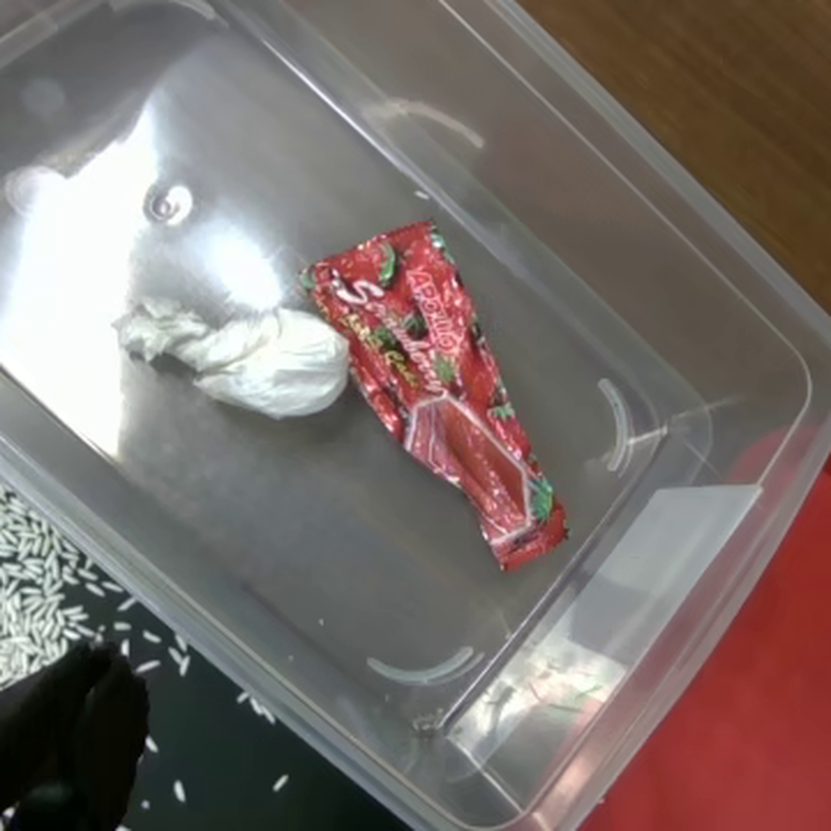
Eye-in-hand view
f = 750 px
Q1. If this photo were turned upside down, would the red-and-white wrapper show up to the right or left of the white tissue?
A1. left

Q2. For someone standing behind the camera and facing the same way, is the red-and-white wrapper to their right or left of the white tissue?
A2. right

